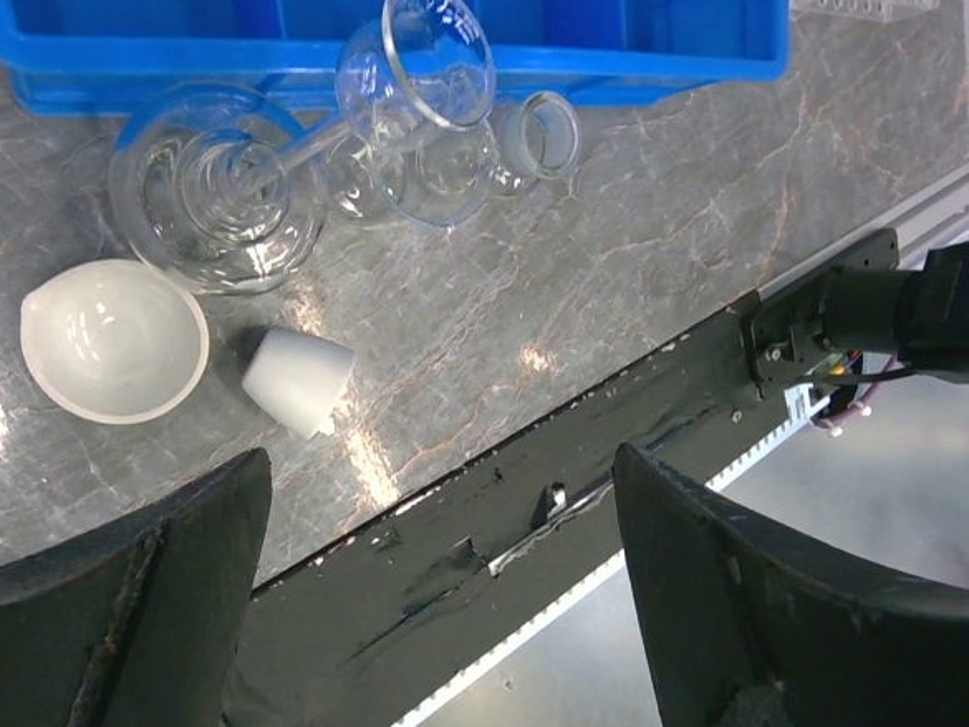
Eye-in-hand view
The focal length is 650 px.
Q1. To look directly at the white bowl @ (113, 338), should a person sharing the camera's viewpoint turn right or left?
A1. left

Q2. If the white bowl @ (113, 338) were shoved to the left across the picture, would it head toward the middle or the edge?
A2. the edge

